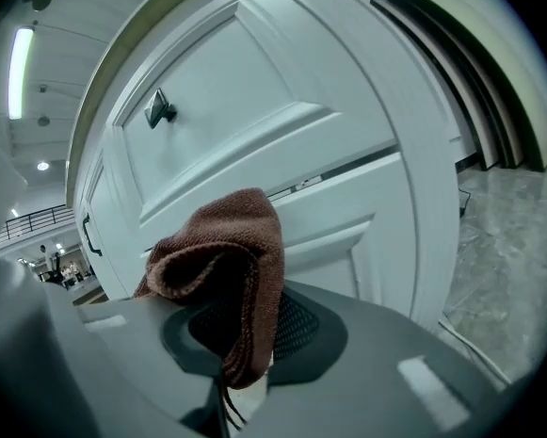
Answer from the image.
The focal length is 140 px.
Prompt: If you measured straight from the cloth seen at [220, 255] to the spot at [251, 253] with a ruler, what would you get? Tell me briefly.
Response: Best guess: 1.8 cm.

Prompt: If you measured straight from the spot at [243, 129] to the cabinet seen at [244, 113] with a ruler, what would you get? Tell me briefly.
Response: Best guess: 1.2 cm.

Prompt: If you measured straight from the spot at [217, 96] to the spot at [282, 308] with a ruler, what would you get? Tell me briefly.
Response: Best guess: 16.2 cm.

